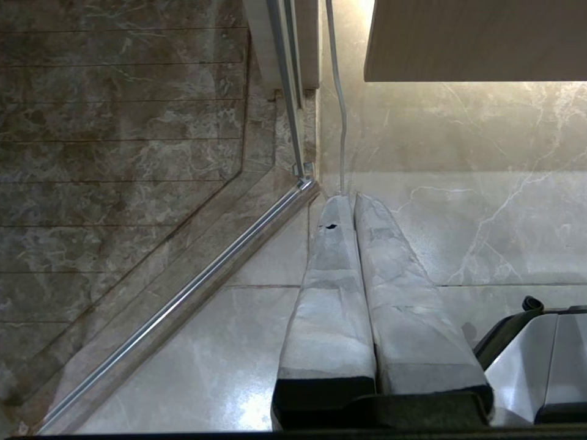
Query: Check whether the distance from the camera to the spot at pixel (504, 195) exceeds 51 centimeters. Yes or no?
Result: yes
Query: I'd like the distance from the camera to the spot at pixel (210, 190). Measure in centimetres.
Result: 70.4 centimeters
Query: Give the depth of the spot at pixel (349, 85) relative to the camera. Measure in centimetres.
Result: 75.8 centimeters
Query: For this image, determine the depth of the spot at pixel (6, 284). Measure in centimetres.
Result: 67.7 centimeters
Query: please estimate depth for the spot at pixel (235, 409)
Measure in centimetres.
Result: 61.3 centimeters
